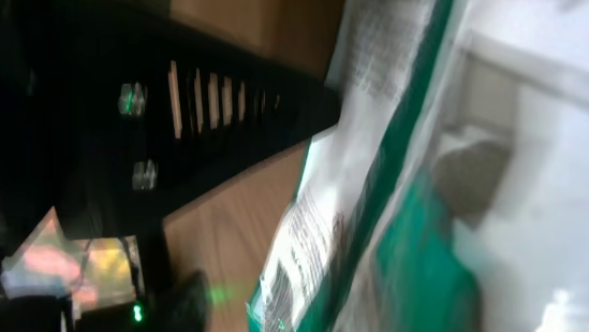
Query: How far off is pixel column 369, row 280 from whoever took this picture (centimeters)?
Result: 10.0 cm.
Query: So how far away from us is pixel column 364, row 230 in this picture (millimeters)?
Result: 103 mm.
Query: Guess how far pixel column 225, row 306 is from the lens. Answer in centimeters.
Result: 23.3 cm.
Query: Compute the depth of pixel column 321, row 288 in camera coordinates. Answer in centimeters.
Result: 11.6 cm.
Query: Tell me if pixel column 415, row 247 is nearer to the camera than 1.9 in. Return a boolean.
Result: False
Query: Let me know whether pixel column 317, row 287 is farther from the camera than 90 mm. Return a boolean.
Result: True
